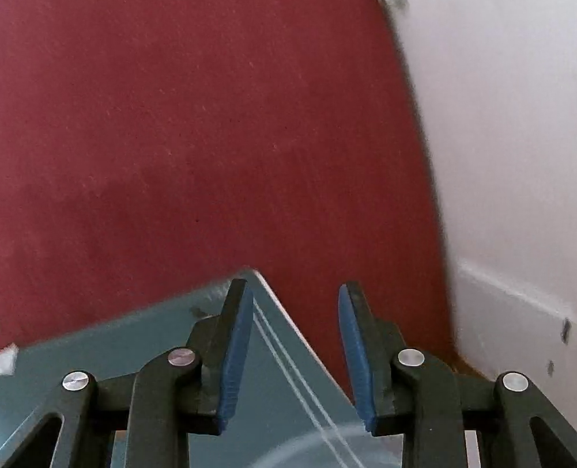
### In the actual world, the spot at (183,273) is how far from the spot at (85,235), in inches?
about 9 inches

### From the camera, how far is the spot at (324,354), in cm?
about 91 centimeters

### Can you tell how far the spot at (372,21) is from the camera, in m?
about 0.74 meters

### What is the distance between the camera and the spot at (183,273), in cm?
about 75 centimeters

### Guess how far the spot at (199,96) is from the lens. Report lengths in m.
about 0.67 meters

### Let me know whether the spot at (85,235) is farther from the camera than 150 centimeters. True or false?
false

